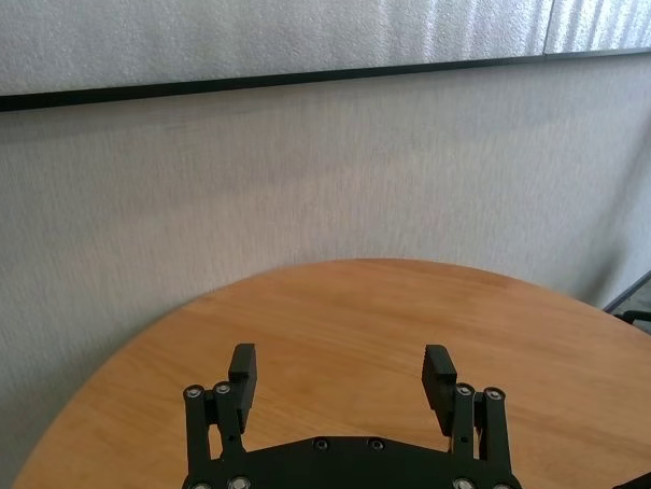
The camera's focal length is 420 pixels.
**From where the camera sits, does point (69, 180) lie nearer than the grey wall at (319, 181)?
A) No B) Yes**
B) Yes

